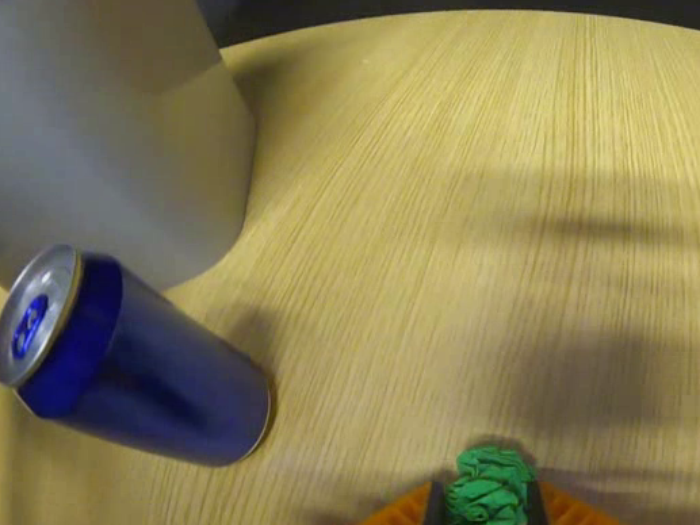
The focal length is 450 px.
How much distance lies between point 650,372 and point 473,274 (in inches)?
4.00

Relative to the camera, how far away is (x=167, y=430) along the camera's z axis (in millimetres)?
145

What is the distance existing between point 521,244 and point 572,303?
0.046 metres

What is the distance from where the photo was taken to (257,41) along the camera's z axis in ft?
1.783

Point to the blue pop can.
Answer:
[129,363]

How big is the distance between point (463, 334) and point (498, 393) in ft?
0.117

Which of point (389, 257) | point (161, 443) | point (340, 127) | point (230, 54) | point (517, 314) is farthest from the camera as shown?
point (230, 54)

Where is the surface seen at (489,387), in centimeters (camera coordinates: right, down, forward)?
(5.8, 6.0, 17.4)

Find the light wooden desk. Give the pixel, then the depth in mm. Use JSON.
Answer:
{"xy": [630, 257], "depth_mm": 187}

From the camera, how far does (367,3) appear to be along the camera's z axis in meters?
0.484

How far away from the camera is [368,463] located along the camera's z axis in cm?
17.2

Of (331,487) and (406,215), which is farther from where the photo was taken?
(406,215)

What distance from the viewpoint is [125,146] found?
7.87 inches

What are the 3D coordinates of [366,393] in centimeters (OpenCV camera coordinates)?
(0.6, 6.7, 19.3)

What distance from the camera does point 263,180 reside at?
320 millimetres

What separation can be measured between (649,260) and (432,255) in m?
0.113

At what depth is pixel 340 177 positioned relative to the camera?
29.4cm

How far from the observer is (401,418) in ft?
0.588

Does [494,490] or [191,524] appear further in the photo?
[191,524]

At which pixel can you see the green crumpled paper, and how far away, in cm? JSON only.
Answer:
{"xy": [489, 493], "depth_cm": 12.5}
